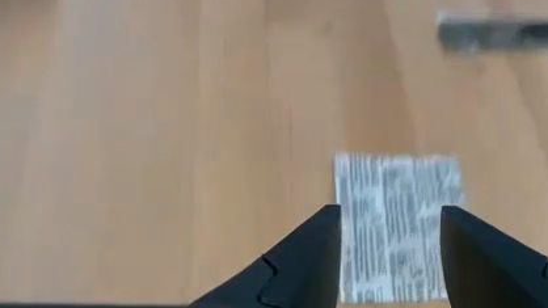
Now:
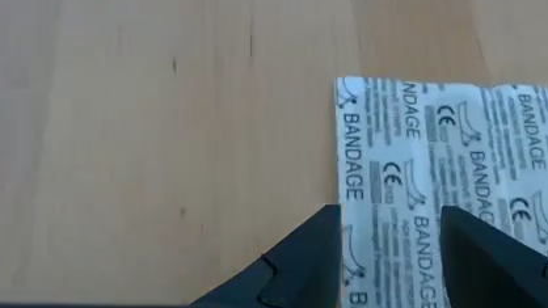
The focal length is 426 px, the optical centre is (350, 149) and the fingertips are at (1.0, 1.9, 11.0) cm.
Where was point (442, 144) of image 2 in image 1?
[391, 190]
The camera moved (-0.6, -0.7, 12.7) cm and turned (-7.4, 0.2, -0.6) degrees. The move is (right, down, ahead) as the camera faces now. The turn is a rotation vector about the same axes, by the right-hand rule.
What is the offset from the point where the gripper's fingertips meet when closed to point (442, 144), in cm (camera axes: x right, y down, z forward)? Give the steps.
Same point in image 1: (391, 190)
Lens distortion: small
Without the rotation = (391, 190) rotated by (7.4, -0.2, 0.6) degrees = (389, 135)
Parallax in x = 389 - 442 = -53 px
Pixels from centre = 389 - 350 = 39 px
Depth = (focal length · move right - pixels from centre · move ahead) / parallax = (426 · (-0.6) - 39 · 12.7) / (-53) = (-255.6 - 495.3) / (-53) = -750.9 / (-53) = 14.2 cm
Right of the camera = (x - centre x) · depth / focal length = (442 - 350) · 14.2 / 426 = 3.1 cm
Down from the camera = (y - centre y) · depth / focal length = (144 - 149) · 14.2 / 426 = -0.2 cm
From the fingertips = (right, down, depth) - fingertips = (3.1, -0.2, 14.2) - (1.0, 1.9, 11.0) = (2.1, -2.1, 3.2) cm
Between the fingers? no
